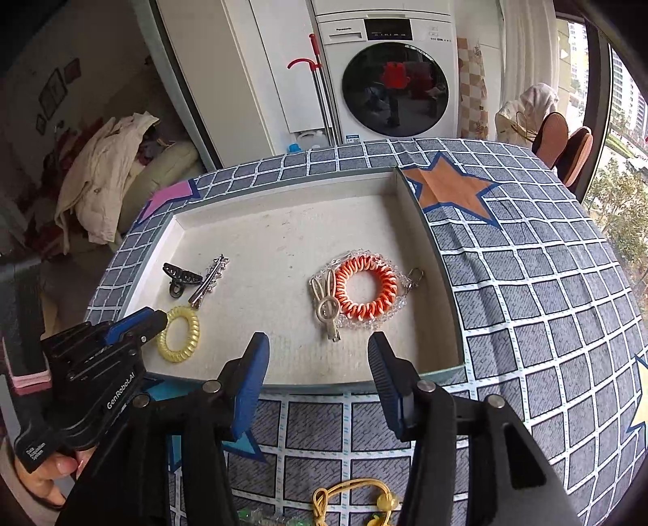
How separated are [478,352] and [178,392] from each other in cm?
24.1

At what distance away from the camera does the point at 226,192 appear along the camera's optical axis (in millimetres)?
354

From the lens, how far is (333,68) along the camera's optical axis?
812 mm

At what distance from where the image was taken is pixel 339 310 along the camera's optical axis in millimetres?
178

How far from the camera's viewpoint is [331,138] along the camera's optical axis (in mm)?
1068

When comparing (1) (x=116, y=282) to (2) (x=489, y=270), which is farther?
(1) (x=116, y=282)

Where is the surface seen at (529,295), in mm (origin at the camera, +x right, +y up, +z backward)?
(187, -17, -159)

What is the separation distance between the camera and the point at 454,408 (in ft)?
0.205

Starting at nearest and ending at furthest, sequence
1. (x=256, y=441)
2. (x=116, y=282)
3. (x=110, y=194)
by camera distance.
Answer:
(x=256, y=441) → (x=116, y=282) → (x=110, y=194)

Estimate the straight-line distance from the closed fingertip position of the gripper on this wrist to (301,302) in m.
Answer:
0.075

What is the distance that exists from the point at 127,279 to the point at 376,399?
356mm

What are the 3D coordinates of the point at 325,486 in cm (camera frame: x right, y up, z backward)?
(0.5, -13.3, -11.7)

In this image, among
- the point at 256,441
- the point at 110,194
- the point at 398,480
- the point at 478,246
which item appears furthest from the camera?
the point at 110,194

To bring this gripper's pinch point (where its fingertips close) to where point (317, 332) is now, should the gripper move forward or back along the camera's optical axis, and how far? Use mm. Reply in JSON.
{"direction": "forward", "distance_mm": 54}

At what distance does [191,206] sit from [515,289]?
1.226 feet

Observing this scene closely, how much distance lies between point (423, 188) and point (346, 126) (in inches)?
39.75

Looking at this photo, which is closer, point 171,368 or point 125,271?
point 171,368

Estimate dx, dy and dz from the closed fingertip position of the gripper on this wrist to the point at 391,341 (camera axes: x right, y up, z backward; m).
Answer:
(0.051, -0.009, -0.038)

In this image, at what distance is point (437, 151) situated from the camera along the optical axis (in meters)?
0.308

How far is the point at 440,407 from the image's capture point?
0.064 meters

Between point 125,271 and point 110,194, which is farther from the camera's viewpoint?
point 110,194

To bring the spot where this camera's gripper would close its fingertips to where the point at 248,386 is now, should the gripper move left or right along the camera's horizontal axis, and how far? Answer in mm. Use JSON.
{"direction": "left", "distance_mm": 26}

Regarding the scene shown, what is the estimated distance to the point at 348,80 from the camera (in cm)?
85.2

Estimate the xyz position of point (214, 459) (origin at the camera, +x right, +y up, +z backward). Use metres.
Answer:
(-0.026, -0.047, -0.047)

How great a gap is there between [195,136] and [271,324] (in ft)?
3.602

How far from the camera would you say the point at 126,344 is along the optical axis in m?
0.134
